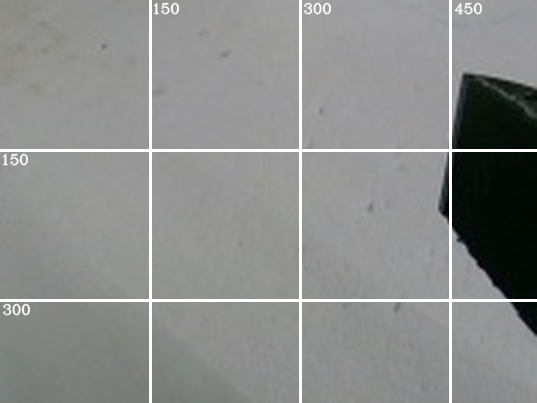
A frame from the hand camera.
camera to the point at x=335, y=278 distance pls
Approx. 18.2cm.

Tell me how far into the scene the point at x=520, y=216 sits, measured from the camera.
Approx. 9.7cm.

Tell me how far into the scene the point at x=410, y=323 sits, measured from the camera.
Approx. 17.8cm.

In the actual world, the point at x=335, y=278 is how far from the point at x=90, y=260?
Approx. 6.6cm.

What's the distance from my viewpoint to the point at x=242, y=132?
Approx. 21.3cm.

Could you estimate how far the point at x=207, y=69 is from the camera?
Approx. 23.0cm.

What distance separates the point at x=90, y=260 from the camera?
Approx. 17.2cm.

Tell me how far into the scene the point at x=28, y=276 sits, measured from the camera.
Approx. 16.6cm.

